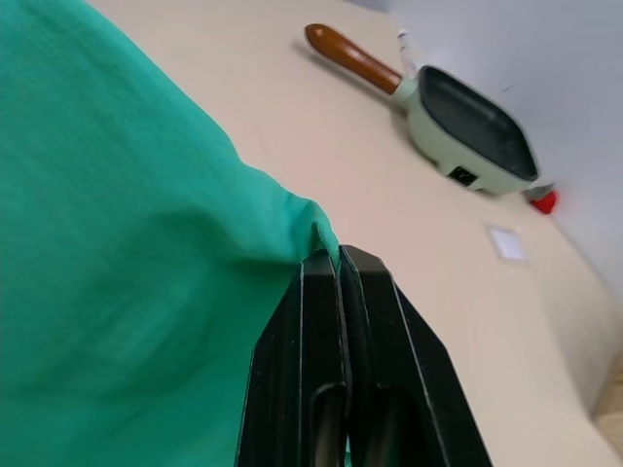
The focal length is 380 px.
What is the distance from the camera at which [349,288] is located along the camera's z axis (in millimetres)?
74

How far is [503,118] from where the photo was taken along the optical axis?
537 mm

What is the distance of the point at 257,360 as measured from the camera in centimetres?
6.4

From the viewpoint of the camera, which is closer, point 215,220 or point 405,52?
point 215,220

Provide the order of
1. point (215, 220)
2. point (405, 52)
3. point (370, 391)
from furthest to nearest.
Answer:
point (405, 52) > point (215, 220) > point (370, 391)

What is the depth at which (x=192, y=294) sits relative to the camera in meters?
0.100

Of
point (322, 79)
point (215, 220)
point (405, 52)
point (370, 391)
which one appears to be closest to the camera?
point (370, 391)

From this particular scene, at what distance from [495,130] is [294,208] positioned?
1.704 feet

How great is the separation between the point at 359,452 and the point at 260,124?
30.9 cm

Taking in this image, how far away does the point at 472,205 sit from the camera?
435 millimetres

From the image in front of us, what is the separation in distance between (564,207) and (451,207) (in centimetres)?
21.8

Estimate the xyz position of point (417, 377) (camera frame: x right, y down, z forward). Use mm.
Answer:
(16, 23, 59)

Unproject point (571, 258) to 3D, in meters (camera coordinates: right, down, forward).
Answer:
(0.333, 0.039, 0.481)

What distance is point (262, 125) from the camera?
13.25 inches

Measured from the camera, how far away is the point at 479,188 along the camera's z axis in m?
0.450

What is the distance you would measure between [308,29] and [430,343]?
17.07 inches

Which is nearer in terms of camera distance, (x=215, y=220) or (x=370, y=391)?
(x=370, y=391)

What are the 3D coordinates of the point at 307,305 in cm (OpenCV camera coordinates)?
(-0.1, 1.4, 6.8)

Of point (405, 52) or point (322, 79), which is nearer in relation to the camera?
point (322, 79)

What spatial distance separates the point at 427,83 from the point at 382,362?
503 millimetres

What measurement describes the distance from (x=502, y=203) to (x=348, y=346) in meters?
0.477

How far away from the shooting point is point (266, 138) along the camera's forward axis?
12.96 inches

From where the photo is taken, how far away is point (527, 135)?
0.529m
